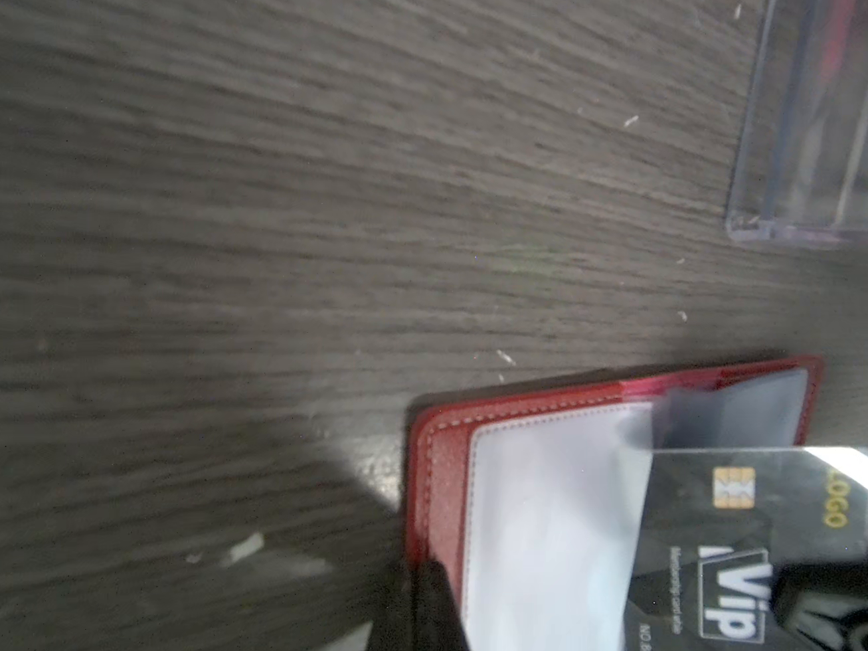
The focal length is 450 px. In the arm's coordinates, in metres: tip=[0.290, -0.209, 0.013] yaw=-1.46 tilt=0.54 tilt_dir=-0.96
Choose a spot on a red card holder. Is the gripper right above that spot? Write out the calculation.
Red card holder: at (442, 430)
Spot straight below the gripper: (394, 586)
Gap right in the image ≈ 0.010 m
Gap up in the image ≈ 0.033 m
Image right, in the arm's axes = (cos(yaw), sin(yaw)) = (cos(-1.46), sin(-1.46)) = (0.111, -0.994)
Image up, in the arm's axes = (-sin(yaw), cos(yaw)) = (0.994, 0.111)
Move = gap right × image right + gap up × image up = 0.010 × (0.111, -0.994) + 0.033 × (0.994, 0.111) = (0.034, -0.006) m
Goal = tip + move = (0.290, -0.209) + (0.034, -0.006) = (0.324, -0.215) m
Distance to move = √(0.034² + (-0.006)²) = 0.035 m
Lined up (within 0.02 m)? 0.035 ≥ 0.02, so no
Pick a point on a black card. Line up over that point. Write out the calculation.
Black card: at (752, 510)
Spot straight below the gripper: (394, 586)
Gap right in the image ≈ 0.086 m
Gap up in the image ≈ 0.007 m
Image right, in the arm's axes = (cos(yaw), sin(yaw)) = (cos(-1.46), sin(-1.46)) = (0.111, -0.994)
Image up, in the arm's axes = (-sin(yaw), cos(yaw)) = (0.994, 0.111)
Move = gap right × image right + gap up × image up = 0.086 × (0.111, -0.994) + 0.007 × (0.994, 0.111) = (0.017, -0.085) m
Goal = tip + move = (0.290, -0.209) + (0.017, -0.085) = (0.307, -0.294) m
Distance to move = √(0.017² + (-0.085)²) = 0.087 m
Lined up before the move (within 0.02 m)? 0.087 ≥ 0.02, so no
